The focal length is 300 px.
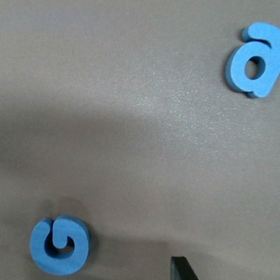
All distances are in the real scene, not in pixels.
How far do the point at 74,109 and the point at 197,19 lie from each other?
0.077 m

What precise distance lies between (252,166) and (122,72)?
84 millimetres

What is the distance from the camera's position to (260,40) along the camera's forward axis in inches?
6.09

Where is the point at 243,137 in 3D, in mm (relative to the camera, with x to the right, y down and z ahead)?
(53, -1, 162)

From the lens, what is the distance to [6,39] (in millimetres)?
146

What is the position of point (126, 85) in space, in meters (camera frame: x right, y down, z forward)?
(-0.007, -0.028, 0.154)

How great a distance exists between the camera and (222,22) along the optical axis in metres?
0.157

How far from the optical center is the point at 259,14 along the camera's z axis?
159mm

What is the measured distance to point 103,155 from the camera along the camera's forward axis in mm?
155

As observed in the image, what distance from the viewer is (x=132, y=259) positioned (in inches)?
6.29

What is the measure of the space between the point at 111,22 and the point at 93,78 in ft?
0.096

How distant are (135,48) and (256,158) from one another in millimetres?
85

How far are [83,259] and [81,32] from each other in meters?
0.117

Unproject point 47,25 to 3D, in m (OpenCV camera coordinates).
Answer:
(-0.047, -0.058, 0.148)

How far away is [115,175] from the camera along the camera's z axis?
0.511 feet

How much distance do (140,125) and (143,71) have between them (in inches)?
1.07

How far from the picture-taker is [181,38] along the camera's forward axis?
155 mm

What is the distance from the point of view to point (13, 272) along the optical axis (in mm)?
154
